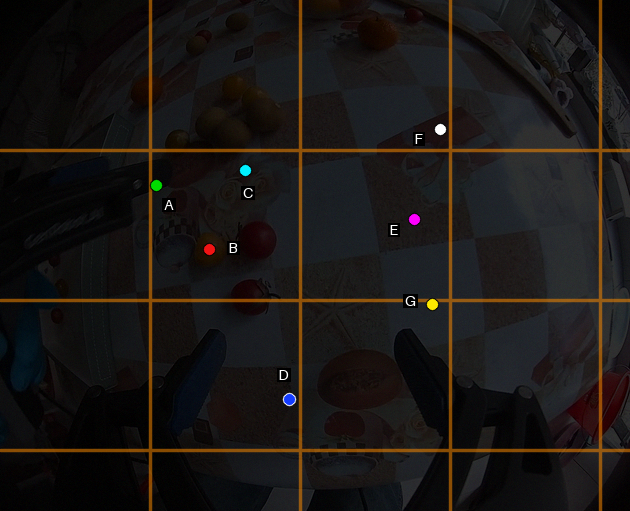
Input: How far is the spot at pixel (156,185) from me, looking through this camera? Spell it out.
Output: one hundred twenty-two millimetres
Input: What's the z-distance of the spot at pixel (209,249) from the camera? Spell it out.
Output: one hundred forty-three millimetres
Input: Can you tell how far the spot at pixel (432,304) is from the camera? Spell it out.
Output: one hundred thirty-four millimetres
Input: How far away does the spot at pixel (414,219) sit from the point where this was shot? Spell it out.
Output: one hundred thirty-eight millimetres
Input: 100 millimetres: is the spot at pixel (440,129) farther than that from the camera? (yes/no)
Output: yes
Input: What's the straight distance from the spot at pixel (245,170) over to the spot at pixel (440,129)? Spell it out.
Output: one hundred forty-five millimetres
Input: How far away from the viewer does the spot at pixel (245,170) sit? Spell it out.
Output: one hundred fifty-eight millimetres
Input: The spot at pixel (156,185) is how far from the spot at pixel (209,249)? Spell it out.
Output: fifty-five millimetres
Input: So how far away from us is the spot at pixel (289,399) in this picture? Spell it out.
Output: one hundred forty-five millimetres
